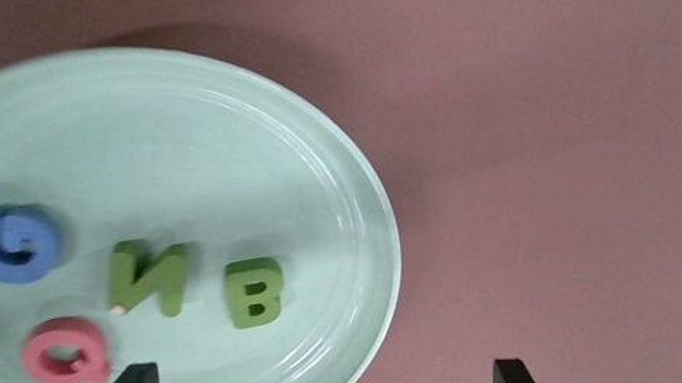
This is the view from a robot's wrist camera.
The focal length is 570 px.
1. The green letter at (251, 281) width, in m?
0.024 m
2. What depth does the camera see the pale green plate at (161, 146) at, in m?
0.217 m
